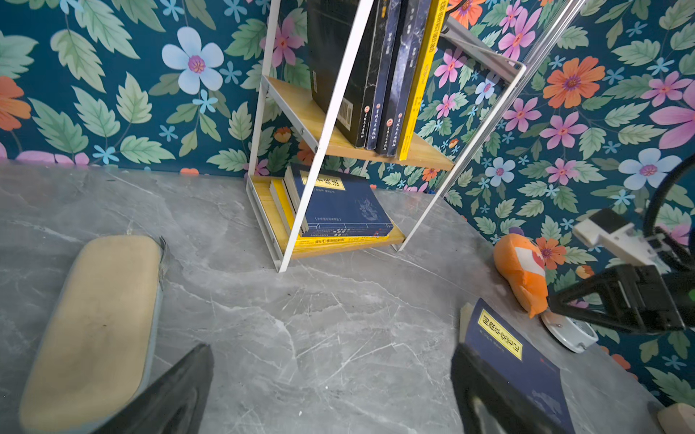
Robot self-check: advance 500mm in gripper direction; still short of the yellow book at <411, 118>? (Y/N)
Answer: N
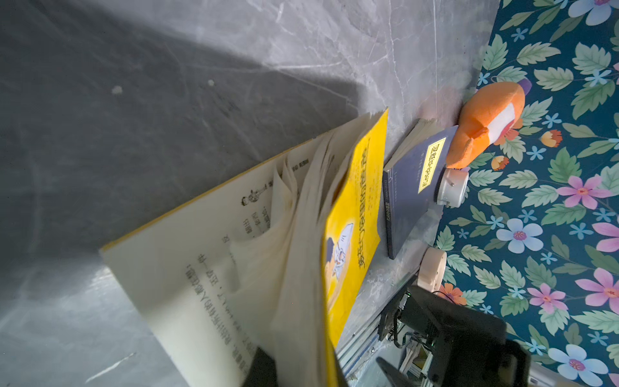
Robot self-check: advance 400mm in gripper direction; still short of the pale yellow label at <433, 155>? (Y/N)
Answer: N
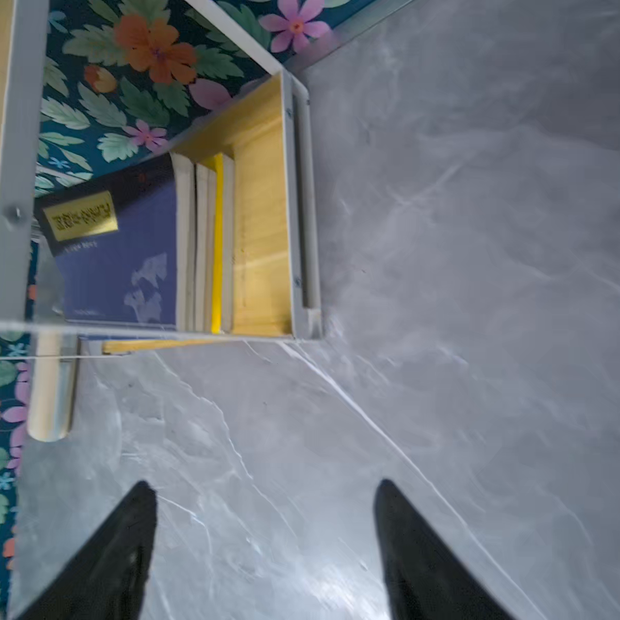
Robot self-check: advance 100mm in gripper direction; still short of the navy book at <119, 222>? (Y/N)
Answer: Y
